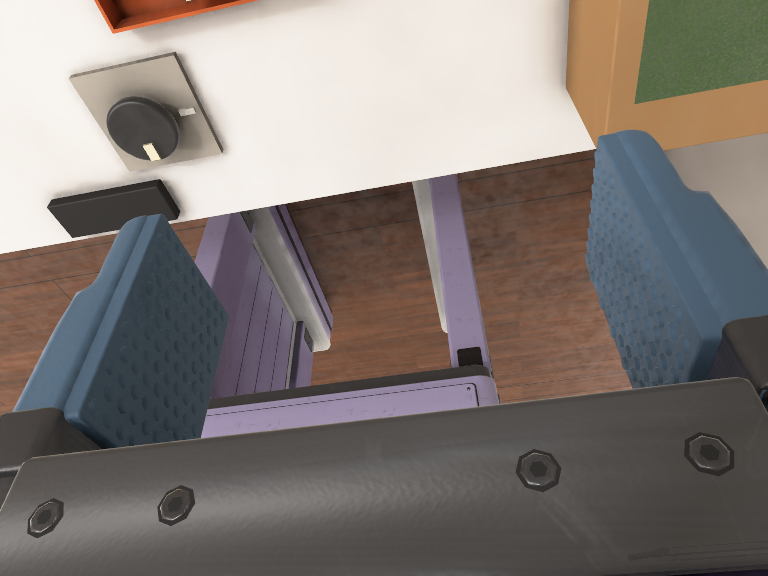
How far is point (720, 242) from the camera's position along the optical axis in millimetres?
85

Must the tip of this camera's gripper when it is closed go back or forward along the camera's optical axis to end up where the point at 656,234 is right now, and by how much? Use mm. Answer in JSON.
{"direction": "back", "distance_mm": 41}

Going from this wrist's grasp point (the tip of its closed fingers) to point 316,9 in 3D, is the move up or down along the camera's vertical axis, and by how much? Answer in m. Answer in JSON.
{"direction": "up", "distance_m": 0.240}

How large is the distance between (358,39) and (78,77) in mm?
273

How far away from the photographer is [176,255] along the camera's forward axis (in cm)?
12.7

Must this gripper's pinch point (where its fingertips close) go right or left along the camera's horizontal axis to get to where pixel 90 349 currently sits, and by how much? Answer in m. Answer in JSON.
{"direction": "left", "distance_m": 0.053}

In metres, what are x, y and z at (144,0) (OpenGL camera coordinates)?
(-0.212, 0.254, -0.482)

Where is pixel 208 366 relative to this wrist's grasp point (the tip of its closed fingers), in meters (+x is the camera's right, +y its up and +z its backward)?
(-0.043, -0.031, -0.003)

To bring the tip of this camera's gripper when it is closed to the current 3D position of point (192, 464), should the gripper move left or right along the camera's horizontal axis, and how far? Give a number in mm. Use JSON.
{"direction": "left", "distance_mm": 25}

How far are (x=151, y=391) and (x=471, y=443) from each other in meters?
0.073

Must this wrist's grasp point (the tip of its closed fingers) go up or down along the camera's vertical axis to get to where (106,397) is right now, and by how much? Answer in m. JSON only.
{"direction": "down", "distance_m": 0.031}

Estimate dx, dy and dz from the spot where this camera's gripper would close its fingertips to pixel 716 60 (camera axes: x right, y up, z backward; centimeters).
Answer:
(24.3, 15.5, -26.9)

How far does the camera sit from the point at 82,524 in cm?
6.7

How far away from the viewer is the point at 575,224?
5.436ft

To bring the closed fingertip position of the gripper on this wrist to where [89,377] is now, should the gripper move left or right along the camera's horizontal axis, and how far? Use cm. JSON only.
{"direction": "left", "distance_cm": 5.1}

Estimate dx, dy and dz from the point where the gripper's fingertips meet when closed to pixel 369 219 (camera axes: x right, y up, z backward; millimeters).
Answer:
(-44, 193, -1500)

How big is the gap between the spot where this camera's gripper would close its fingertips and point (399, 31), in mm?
440

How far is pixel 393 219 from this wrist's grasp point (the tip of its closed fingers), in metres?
1.514

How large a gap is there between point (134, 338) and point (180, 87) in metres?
0.501

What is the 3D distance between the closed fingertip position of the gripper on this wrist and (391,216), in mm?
1506
